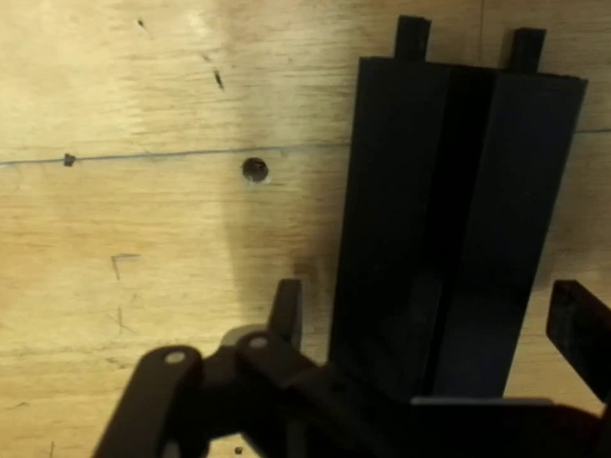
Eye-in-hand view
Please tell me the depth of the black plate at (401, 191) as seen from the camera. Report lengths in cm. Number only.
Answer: 13.5
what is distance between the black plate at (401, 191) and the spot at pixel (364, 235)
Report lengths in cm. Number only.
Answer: 1.8
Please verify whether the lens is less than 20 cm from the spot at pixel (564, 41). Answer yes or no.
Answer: yes
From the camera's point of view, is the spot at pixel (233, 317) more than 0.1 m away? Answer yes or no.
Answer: yes
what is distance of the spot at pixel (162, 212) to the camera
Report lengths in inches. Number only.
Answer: 7.3
